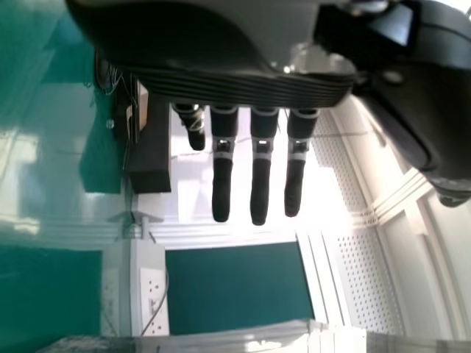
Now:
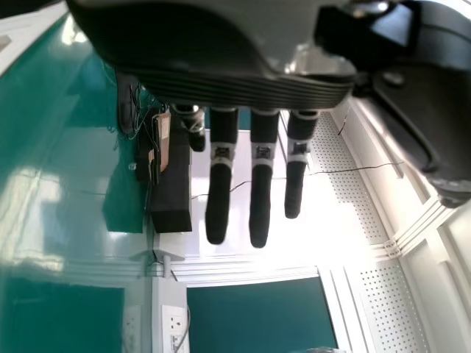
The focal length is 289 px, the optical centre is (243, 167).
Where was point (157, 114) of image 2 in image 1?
hidden
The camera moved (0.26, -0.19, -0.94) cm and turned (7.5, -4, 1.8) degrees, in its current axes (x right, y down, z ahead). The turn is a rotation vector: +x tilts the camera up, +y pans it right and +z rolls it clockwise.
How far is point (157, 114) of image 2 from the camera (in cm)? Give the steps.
In image 1: hidden, so can't triangulate
Depth ≈ 54.5 cm
